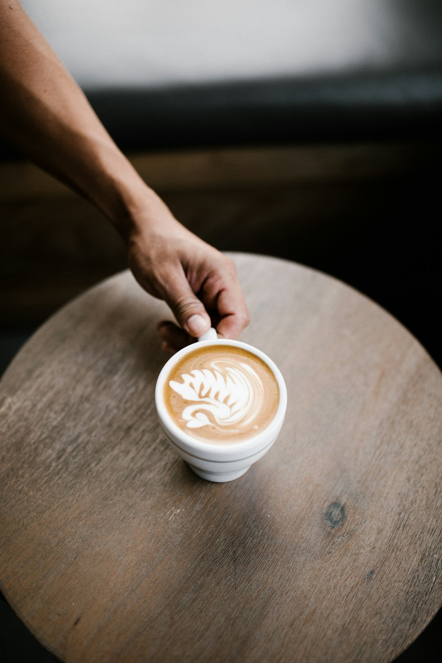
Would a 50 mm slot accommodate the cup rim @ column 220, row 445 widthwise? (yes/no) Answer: no
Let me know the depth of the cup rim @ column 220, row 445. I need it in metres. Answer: 0.417
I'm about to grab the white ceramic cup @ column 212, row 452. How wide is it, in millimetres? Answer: 87
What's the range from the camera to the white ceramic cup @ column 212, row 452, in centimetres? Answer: 41.1
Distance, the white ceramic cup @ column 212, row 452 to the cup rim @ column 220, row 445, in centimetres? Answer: 0.9
